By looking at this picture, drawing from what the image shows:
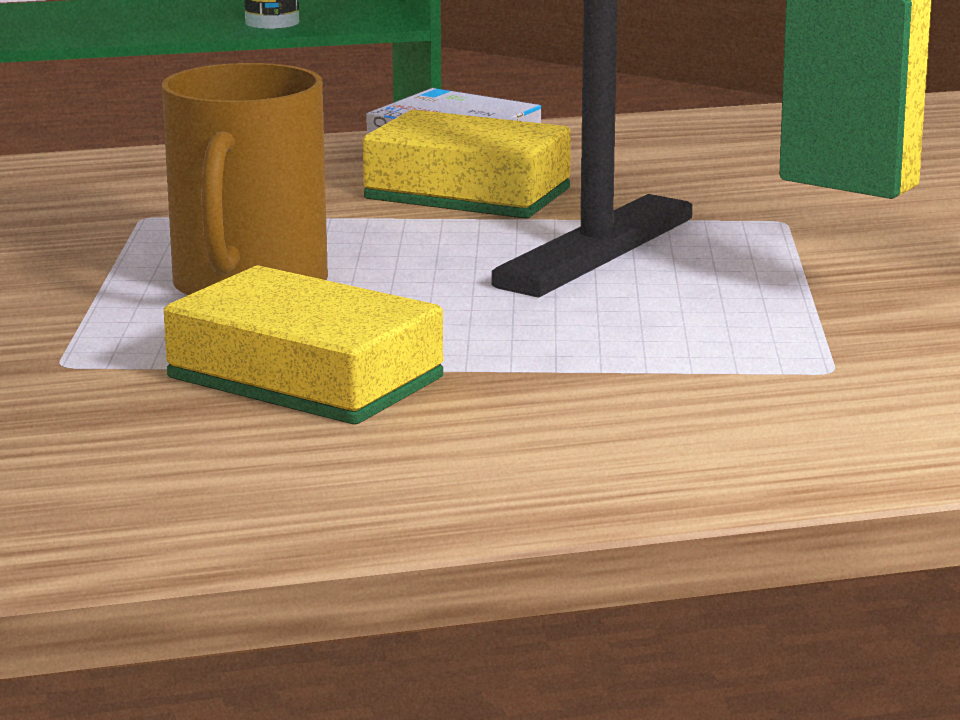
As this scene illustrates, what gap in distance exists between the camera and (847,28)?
106.5 centimetres

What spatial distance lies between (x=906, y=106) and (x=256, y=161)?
0.320m

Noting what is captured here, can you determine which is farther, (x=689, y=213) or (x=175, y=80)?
(x=689, y=213)

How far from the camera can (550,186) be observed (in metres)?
1.301

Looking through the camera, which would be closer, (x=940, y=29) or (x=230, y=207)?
(x=230, y=207)

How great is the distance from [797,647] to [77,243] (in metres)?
1.380

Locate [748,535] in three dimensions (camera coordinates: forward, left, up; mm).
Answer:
(896, -107, -70)

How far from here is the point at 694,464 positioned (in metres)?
0.954

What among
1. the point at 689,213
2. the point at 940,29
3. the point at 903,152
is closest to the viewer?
the point at 903,152

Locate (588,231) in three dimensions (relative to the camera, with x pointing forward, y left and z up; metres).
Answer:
(1.206, -0.058, 0.069)

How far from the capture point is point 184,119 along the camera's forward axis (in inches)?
44.06

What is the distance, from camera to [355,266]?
1.199 meters

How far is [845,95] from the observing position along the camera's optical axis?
107.6 centimetres

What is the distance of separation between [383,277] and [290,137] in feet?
0.330

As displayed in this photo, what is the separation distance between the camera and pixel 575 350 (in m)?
1.080

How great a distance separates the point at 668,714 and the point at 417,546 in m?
1.470

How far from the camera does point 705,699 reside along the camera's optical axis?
2.333m
